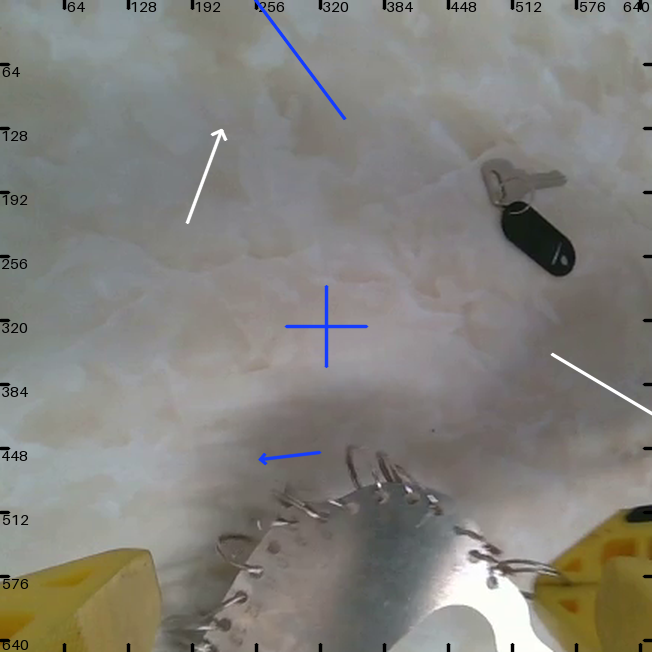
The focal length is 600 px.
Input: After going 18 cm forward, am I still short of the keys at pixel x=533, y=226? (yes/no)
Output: yes
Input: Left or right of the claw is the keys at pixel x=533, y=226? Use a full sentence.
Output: To bring the tool in line with the keys at pixel x=533, y=226, nudge it right.
